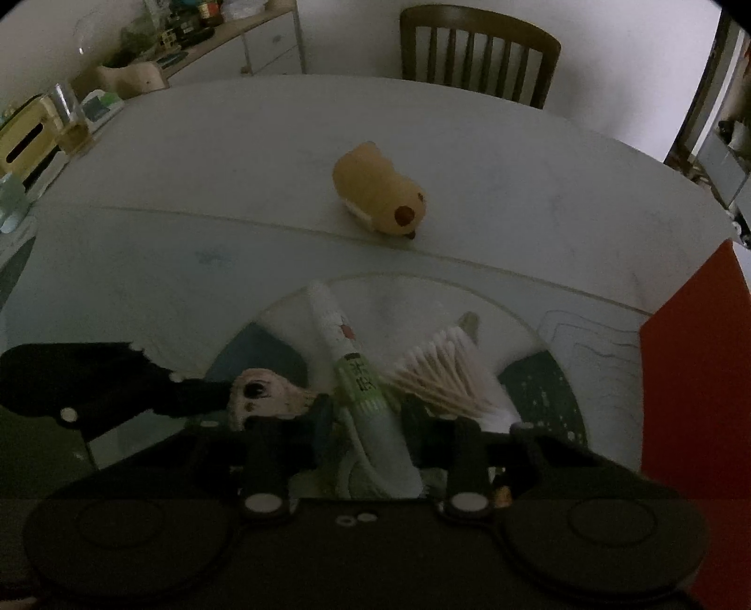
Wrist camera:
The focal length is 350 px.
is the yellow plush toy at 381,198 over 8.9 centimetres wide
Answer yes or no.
No

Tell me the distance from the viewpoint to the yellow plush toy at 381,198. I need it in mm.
219 millimetres, roughly.

